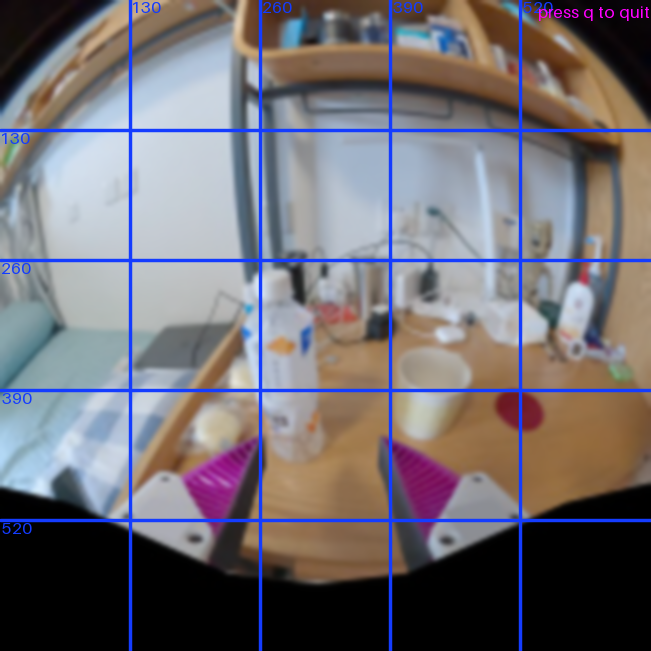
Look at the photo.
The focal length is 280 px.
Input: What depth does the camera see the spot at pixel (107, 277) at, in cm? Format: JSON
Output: {"estimate_cm": 77.9}
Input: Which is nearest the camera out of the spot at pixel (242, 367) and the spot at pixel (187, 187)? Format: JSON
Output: {"estimate": "spot at pixel (242, 367)"}
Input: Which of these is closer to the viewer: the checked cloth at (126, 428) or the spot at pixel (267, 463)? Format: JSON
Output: {"estimate": "spot at pixel (267, 463)"}
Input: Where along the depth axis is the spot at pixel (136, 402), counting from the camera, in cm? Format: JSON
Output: {"estimate_cm": 40.3}
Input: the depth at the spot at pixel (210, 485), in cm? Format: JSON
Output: {"estimate_cm": 8.9}
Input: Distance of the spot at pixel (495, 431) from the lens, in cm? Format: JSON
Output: {"estimate_cm": 29.4}
